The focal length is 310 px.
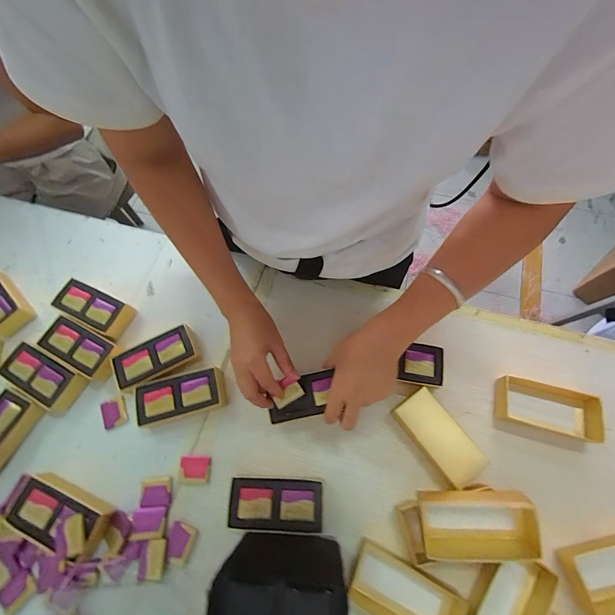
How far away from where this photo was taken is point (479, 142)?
0.656 ft

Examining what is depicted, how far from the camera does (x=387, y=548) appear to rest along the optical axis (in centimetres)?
36.3

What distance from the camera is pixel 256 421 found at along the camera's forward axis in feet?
1.413

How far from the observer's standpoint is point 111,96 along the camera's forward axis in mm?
232

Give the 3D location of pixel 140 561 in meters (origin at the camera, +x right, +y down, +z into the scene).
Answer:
(-0.200, 0.303, 0.368)

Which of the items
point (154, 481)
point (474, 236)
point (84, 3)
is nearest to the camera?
point (84, 3)

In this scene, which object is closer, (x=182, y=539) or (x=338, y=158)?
(x=338, y=158)

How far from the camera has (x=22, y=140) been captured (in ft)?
2.057

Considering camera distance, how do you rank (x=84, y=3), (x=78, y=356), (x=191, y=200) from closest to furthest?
(x=84, y=3)
(x=191, y=200)
(x=78, y=356)

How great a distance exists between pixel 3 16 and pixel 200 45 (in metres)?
0.136

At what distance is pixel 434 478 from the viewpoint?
0.390 m

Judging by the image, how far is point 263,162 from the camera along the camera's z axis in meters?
0.235

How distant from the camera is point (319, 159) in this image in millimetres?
226

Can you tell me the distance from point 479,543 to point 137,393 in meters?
0.459

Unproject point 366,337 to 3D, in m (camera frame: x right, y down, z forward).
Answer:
(0.065, 0.033, 0.342)

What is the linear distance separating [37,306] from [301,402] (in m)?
0.470

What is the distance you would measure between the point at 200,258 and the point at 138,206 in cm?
144.2

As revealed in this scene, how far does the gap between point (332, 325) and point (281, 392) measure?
160mm

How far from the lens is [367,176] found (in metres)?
0.229

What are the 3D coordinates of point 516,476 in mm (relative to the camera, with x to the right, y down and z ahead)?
(285, 230, 420)

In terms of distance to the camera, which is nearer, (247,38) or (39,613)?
(247,38)

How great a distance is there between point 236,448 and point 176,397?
0.107 metres

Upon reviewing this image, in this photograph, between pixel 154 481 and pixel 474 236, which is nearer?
pixel 474 236
